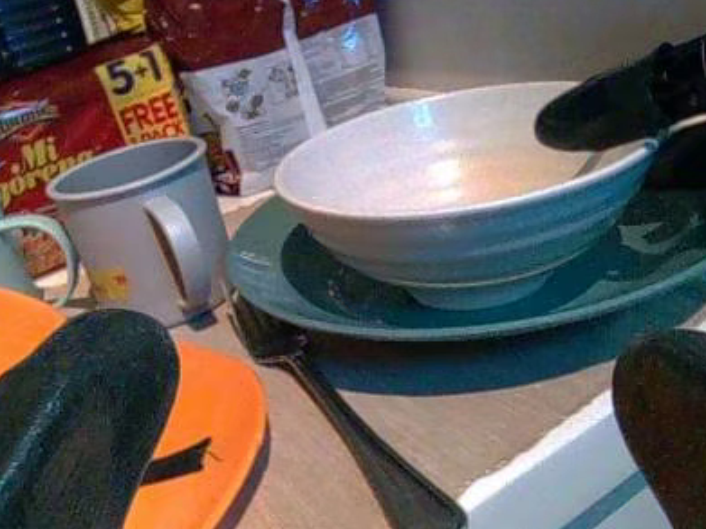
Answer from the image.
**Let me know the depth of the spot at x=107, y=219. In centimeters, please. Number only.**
34.1

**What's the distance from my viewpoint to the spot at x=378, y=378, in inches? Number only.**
11.2

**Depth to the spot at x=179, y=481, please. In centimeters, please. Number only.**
24.1

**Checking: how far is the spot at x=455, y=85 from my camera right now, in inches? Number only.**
21.0

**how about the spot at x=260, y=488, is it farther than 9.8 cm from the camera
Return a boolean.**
true

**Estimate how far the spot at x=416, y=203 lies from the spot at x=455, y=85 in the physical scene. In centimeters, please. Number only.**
21.7

